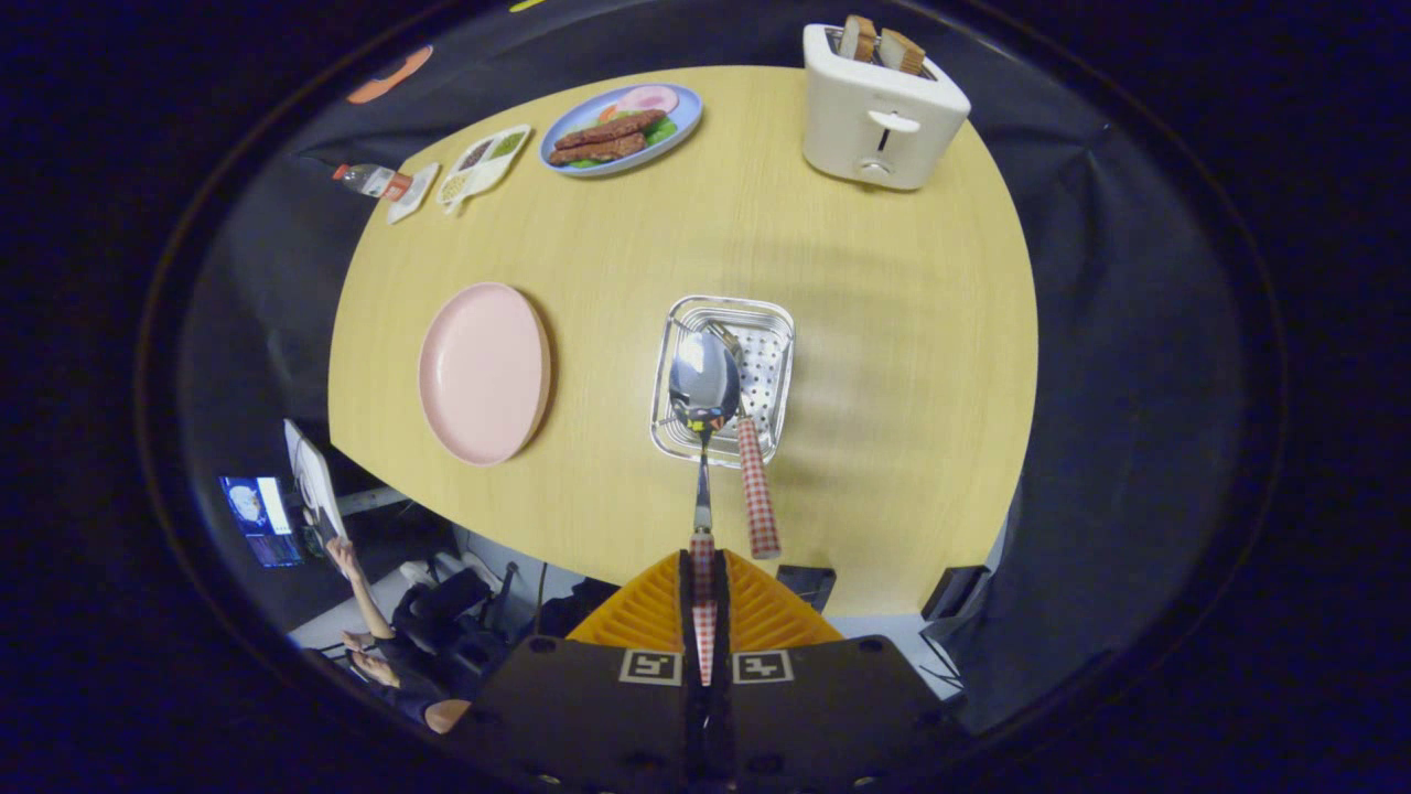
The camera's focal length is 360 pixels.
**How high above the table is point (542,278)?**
0.000 m.

